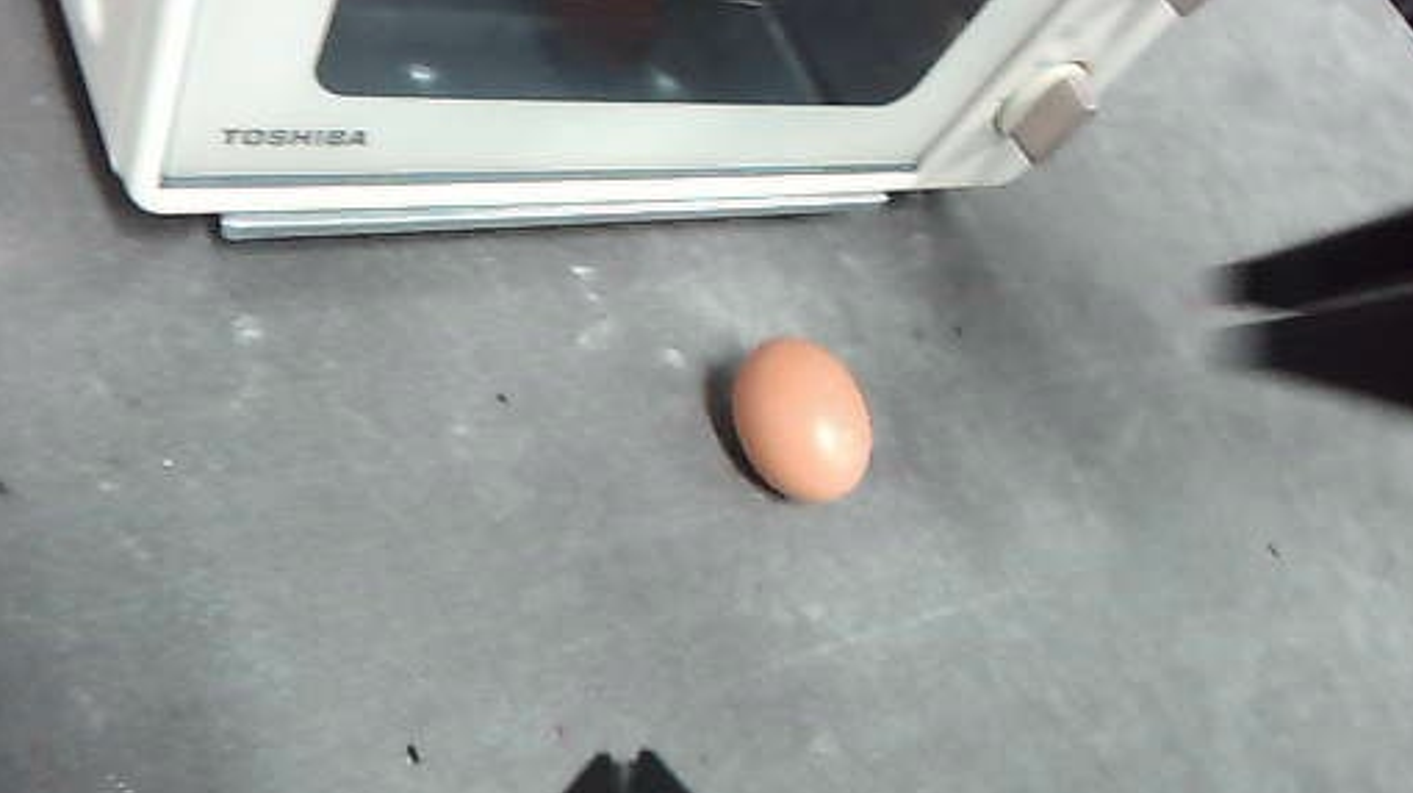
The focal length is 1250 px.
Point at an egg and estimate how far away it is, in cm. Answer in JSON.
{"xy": [802, 417], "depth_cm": 41.6}
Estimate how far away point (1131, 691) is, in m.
0.460
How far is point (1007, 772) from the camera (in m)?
0.416
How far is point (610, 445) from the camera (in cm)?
41.3
